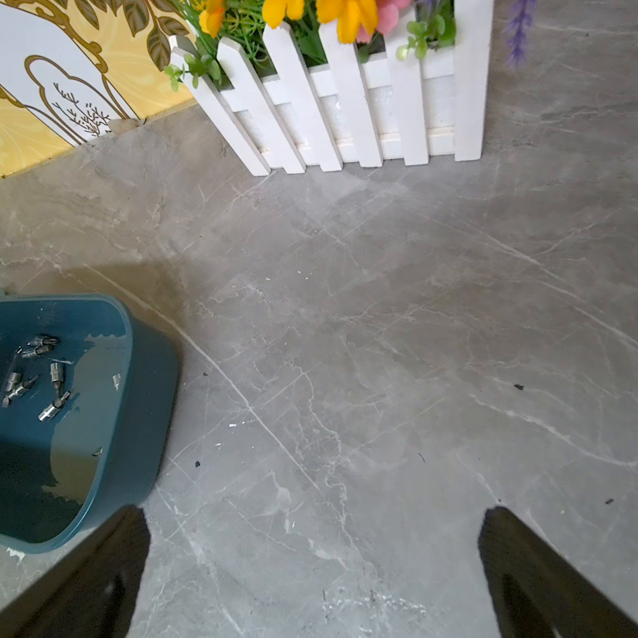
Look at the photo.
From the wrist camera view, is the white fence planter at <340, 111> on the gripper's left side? No
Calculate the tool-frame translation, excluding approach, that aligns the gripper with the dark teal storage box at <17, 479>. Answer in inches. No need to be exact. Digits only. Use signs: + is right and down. -11, 7
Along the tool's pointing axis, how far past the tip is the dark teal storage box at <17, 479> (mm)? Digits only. 173
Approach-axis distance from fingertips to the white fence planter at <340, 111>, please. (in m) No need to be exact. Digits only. 0.24
